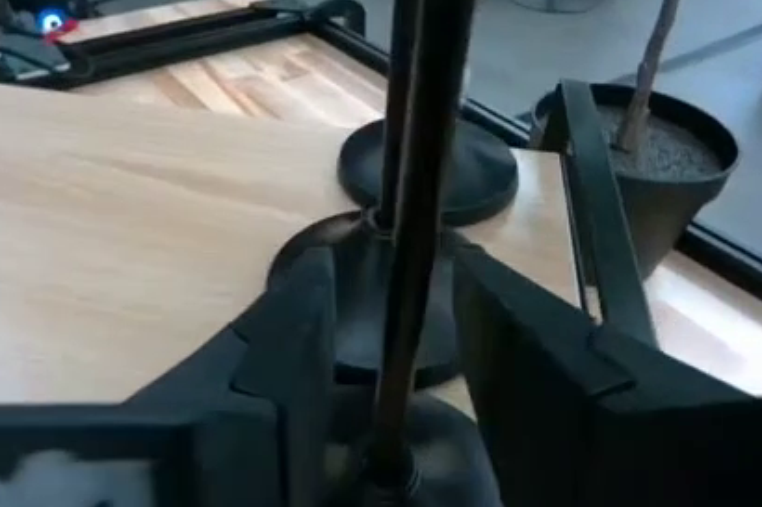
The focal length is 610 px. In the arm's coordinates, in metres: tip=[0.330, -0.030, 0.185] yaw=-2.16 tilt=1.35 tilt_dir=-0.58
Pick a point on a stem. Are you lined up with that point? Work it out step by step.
Stem: pixel (630, 134)
Going straight down, the gripper lands at: (401, 464)
Offset right in the image ~ 0.161 m
Offset up in the image ~ 0.248 m
Image right, in the arm's axes = (cos(yaw), sin(yaw)) = (cos(-2.16), sin(-2.16)) = (-0.556, -0.831)
Image up, in the arm's axes = (-sin(yaw), cos(yaw)) = (0.831, -0.556)
Move = offset right * image right + offset up * image up = 0.161 * (-0.556, -0.831) + 0.248 * (0.831, -0.556) = (0.117, -0.272) m
Target = tip + move = (0.330, -0.030) + (0.117, -0.272) = (0.447, -0.302) m
Length of the move = sqrt(0.117**2 + (-0.272)**2) = 0.296 m
Lined up (within 0.02 m)? 0.296 >= 0.02, so no
